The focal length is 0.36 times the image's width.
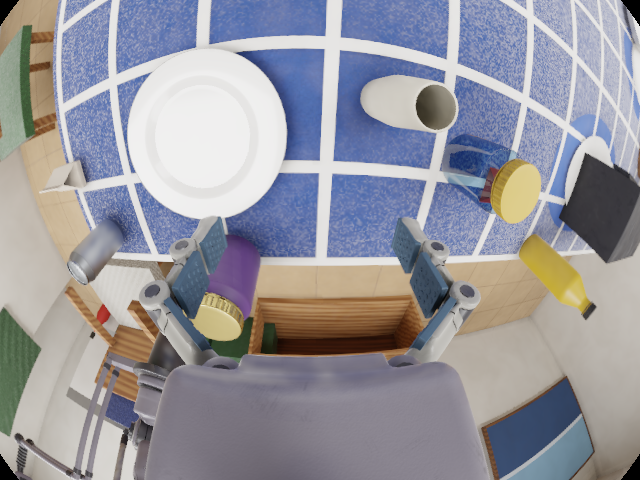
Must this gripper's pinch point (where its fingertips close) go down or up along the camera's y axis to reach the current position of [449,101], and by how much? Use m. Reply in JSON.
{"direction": "up", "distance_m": 0.093}

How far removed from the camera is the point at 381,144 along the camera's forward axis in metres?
0.260

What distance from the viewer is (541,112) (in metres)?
0.209

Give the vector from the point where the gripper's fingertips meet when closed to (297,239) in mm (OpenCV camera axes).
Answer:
(-27, 5, 198)

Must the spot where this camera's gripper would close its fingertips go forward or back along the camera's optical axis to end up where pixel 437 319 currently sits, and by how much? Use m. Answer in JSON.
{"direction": "back", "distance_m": 0.065}

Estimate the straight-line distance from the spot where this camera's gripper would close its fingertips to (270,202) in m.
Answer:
0.177

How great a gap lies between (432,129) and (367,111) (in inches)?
4.40

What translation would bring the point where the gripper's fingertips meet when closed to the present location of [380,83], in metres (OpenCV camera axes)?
(0.059, -0.131, 0.027)

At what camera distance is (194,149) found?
24.3 centimetres

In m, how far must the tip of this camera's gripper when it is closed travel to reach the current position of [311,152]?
0.159

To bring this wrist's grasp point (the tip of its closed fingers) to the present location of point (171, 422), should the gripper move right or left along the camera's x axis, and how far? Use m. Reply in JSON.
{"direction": "left", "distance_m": 0.025}

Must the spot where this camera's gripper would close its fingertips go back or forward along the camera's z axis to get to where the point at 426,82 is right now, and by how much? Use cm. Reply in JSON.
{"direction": "back", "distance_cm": 2.7}

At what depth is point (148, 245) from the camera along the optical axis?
1.077 feet

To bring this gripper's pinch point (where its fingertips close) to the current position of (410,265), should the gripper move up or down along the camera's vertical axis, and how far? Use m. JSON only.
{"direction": "down", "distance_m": 0.020}

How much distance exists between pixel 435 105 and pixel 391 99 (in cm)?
4.2

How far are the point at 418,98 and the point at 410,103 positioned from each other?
0.284ft

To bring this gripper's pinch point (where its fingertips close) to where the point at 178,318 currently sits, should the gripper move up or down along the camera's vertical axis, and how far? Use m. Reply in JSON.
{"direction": "down", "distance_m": 0.034}

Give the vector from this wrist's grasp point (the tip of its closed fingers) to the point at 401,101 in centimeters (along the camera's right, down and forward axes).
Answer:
(6.2, -9.0, -0.6)

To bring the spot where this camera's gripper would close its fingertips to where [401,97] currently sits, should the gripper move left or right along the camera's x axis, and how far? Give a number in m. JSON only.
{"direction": "right", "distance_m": 0.062}

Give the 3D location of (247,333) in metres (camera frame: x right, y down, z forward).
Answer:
(-0.524, 0.676, 1.530)
